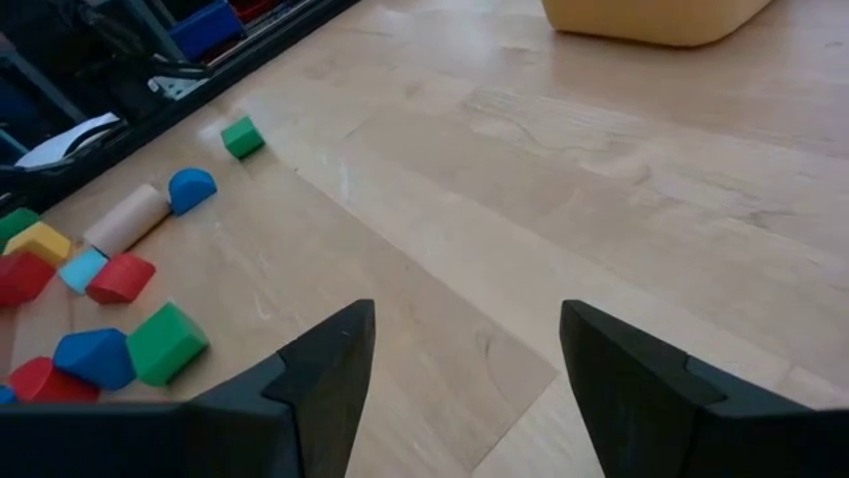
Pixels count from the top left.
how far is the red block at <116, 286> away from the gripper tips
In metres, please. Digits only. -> 0.283
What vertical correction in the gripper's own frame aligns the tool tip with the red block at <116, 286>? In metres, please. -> 0.074 down
